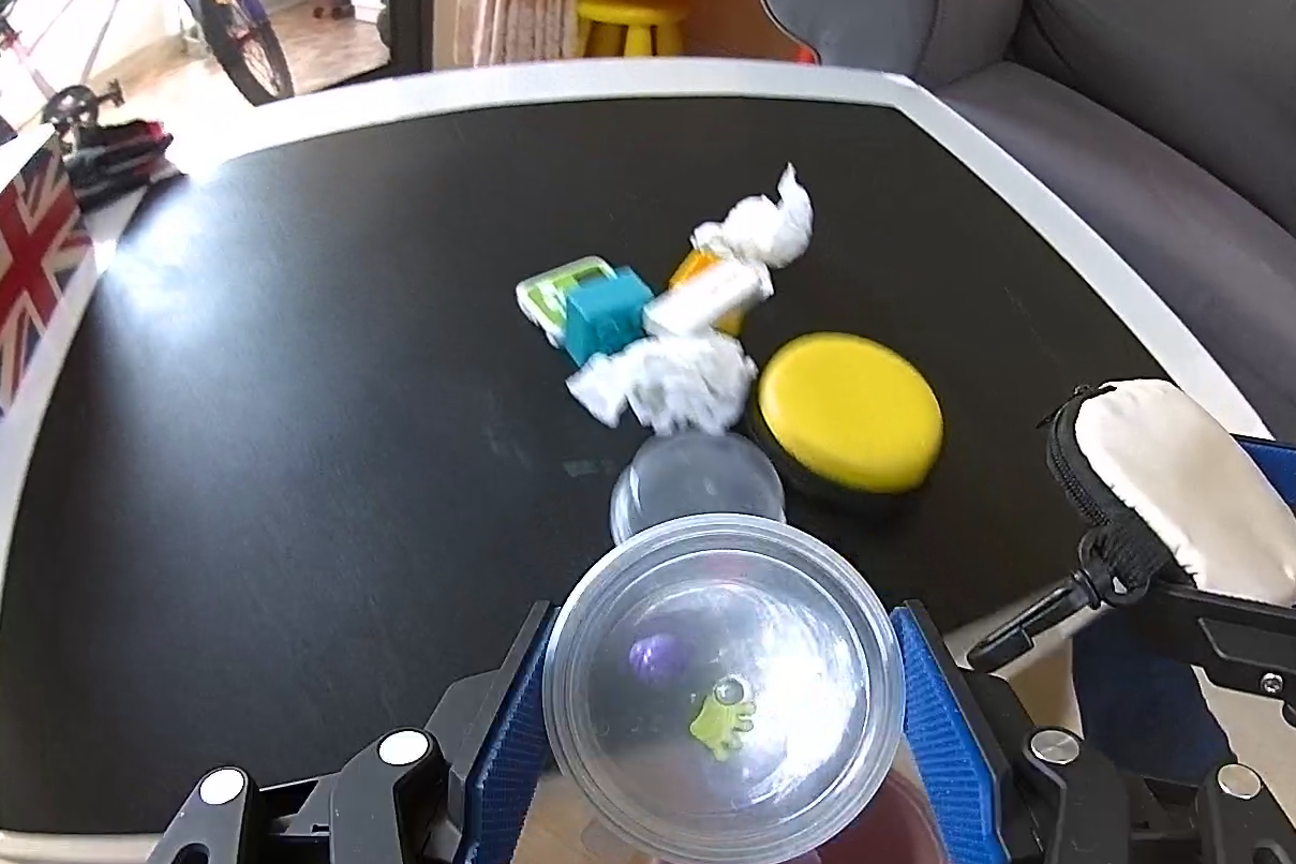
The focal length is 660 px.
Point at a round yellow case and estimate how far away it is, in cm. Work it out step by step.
Position in the image: (851, 412)
Endpoints: (757, 384), (939, 458)
Size in the image = √((939 − 757)² + (458 − 384)²) = 196 px
Actual size ≈ 7.3 cm
Distance from the camera = focal length × actual size ÷ size in the image = 660 × 7.3 ÷ 196 = 24.6 cm
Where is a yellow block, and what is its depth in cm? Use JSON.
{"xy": [696, 264], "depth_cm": 28.6}
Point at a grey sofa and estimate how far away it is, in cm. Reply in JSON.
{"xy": [1205, 85], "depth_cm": 74.6}
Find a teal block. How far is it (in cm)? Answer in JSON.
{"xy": [605, 315], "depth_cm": 24.6}
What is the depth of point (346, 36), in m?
1.584
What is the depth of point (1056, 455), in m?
0.144
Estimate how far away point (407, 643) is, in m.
0.184
